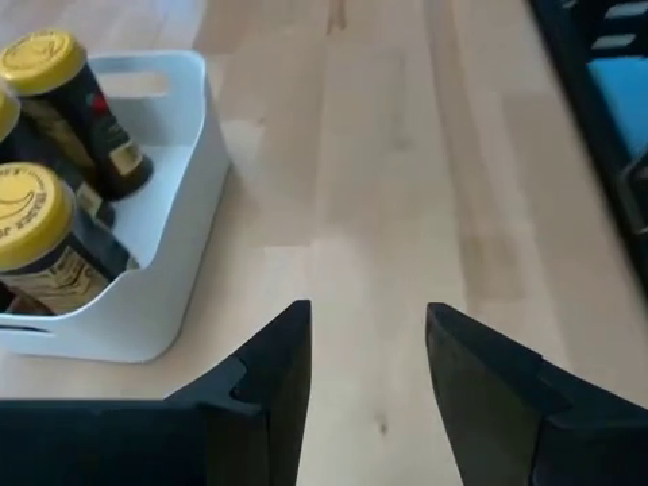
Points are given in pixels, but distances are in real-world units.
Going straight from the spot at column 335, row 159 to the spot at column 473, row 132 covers 10.6 cm.
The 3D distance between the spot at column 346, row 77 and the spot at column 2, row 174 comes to 27.9 cm.
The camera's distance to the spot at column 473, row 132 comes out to 33.1 cm.
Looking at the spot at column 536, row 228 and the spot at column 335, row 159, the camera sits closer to the spot at column 536, row 228.
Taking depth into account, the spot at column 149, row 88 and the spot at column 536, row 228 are 29.1 cm apart.
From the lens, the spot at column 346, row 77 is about 38.6 cm away.
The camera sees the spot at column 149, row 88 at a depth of 32.7 cm.
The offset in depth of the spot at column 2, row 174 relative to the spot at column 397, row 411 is -3.7 cm.
